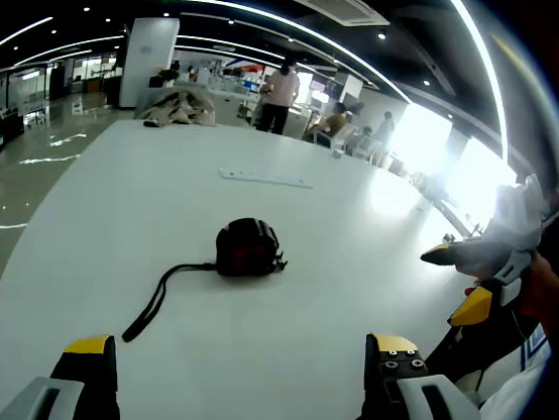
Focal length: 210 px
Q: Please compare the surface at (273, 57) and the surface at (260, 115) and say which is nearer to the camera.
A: surface at (260, 115)
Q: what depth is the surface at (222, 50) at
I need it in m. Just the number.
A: 4.86
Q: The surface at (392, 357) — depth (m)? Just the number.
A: 0.07
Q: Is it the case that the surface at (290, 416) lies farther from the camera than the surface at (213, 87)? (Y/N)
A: N.
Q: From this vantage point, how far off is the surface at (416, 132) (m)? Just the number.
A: 4.55
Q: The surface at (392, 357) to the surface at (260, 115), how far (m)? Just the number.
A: 3.22
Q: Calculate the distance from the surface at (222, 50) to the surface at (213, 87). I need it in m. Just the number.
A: 1.69
